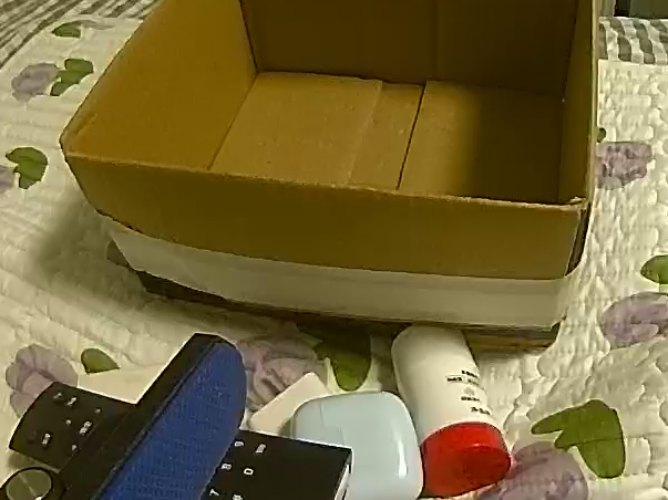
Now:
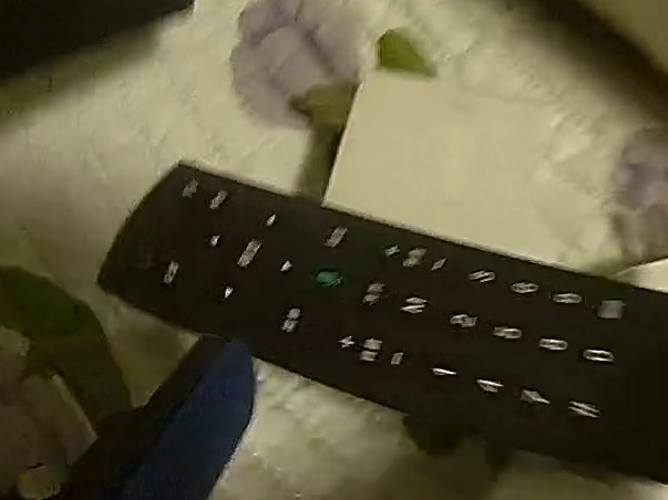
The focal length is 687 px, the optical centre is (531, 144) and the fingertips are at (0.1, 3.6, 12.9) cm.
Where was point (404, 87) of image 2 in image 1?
[103, 379]
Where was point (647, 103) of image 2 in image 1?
[244, 322]
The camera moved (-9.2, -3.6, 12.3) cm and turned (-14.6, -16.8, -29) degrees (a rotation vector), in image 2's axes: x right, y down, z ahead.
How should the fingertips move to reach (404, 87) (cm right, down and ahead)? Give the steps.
Match in image 1: (103, 379)
Lens distortion: too large to triangulate
Depth: about 17.8 cm
Right of the camera = (x - centre x) * depth / focal length = (404 - 531) * 17.8 / 687 = -3.3 cm
Down from the camera = (y - centre y) * depth / focal length = (87 - 144) * 17.8 / 687 = -1.5 cm
From the fingertips = (right, down, depth) - fingertips = (-3.3, -1.5, 17.8) - (0.1, 3.6, 12.9) = (-3.4, -5.1, 4.9) cm
Would closing now pinch that exact spot? no
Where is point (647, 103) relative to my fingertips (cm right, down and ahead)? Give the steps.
Match in image 1: (244, 322)
Lens distortion: too large to triangulate
Depth: about 21.7 cm
Right of the camera = (x - centre x) * depth / focal length = (647 - 531) * 21.7 / 687 = 3.7 cm
Down from the camera = (y - centre y) * depth / focal length = (103 - 144) * 21.7 / 687 = -1.3 cm
From the fingertips = (right, down, depth) - fingertips = (3.7, -1.3, 21.7) - (0.1, 3.6, 12.9) = (3.6, -4.9, 8.8) cm
Would closing now pinch that exact spot? no
